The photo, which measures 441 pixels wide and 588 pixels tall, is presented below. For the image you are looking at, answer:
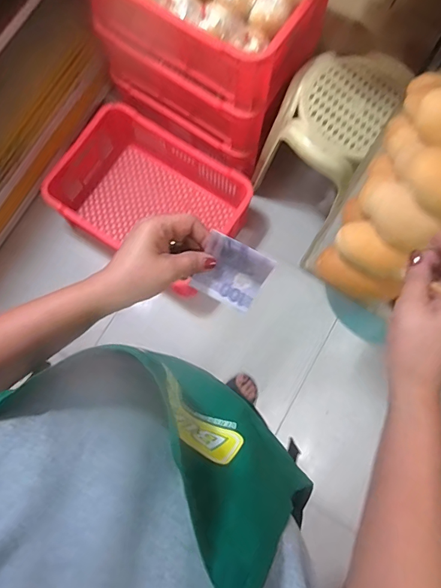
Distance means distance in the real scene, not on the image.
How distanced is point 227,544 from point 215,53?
946 mm

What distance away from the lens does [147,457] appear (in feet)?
0.823

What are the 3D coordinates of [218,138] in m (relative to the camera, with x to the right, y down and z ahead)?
(-0.006, -0.433, 1.169)

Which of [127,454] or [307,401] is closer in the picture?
[127,454]

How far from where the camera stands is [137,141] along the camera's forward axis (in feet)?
4.232

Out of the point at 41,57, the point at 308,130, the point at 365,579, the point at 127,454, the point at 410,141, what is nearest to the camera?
the point at 127,454

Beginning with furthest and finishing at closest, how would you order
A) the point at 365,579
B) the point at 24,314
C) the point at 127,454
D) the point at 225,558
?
the point at 24,314, the point at 365,579, the point at 127,454, the point at 225,558

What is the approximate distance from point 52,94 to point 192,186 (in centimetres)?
47.3

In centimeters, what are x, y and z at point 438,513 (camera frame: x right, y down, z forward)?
(16.3, 16.4, 31.6)

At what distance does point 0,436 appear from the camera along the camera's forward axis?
22.7cm

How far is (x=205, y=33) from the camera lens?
89.2 centimetres

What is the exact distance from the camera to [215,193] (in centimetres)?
132.2

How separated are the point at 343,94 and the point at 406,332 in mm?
809

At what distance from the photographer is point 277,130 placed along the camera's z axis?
104.1 cm

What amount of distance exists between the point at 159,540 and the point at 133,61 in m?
1.127

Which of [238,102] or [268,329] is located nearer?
[238,102]

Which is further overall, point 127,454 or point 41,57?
point 41,57

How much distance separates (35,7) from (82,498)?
1237 millimetres

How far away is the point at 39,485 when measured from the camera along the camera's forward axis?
0.205 meters

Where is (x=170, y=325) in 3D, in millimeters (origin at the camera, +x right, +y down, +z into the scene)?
(-152, 95, 1281)

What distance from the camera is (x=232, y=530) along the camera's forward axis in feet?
0.781

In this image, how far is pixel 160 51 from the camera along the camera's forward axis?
3.309ft

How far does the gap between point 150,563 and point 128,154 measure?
4.251 feet
